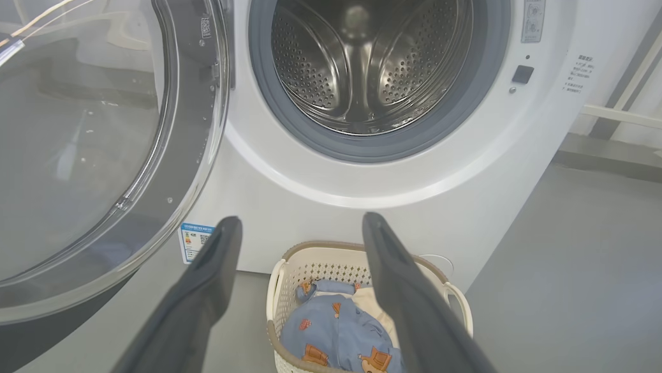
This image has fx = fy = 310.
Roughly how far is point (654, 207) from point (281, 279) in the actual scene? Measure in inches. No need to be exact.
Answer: Around 52 in, point to point.
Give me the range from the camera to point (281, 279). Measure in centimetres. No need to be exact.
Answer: Approximately 51 cm.
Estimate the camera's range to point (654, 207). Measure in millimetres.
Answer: Roughly 1107 mm from the viewpoint.
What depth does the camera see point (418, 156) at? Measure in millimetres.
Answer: Depth: 497 mm.
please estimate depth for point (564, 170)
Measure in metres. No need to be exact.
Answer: 1.23 m or so.
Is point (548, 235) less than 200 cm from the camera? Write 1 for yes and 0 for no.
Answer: 1
